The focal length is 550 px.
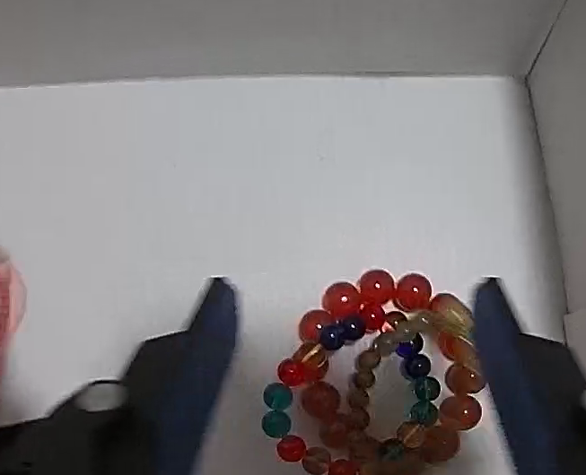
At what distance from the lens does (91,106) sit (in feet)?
0.804

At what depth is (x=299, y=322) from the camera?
21.0 cm

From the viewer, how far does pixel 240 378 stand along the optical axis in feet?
0.674

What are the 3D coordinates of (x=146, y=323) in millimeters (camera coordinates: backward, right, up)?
(-213, -58, -35)

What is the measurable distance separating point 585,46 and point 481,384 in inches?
5.13

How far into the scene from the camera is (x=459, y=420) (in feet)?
0.611

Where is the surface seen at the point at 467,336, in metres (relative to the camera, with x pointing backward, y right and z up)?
(-0.191, 0.062, -0.037)

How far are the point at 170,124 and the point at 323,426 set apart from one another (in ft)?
0.469

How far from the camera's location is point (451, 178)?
224 mm

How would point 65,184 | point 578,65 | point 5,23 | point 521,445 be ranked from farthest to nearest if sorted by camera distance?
1. point 65,184
2. point 5,23
3. point 578,65
4. point 521,445

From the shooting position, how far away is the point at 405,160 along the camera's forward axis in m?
0.228

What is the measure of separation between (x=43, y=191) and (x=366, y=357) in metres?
0.157

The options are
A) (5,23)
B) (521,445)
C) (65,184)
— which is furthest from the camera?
(65,184)

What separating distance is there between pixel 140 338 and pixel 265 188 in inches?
3.14

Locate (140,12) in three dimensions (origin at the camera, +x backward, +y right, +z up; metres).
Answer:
(-0.203, -0.063, 0.087)

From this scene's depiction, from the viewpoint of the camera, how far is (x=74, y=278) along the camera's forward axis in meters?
0.220

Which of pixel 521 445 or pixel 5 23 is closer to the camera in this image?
pixel 521 445

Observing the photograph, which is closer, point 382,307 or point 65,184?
point 382,307

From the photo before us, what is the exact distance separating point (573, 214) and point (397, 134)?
0.082 metres

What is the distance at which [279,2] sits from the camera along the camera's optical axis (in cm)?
19.7

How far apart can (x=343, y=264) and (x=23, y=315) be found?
13.7 centimetres

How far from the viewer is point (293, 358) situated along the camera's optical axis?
0.188 m

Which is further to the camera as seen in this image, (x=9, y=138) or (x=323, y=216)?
(x=9, y=138)
